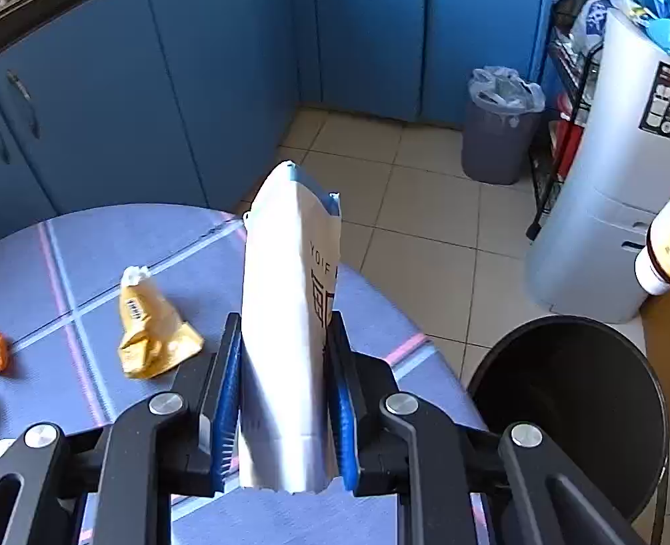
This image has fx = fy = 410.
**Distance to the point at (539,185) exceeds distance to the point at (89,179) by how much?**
around 48.0 centimeters

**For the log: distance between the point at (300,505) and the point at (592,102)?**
around 87.0 centimeters

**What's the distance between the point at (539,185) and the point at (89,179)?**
around 111.9 centimeters

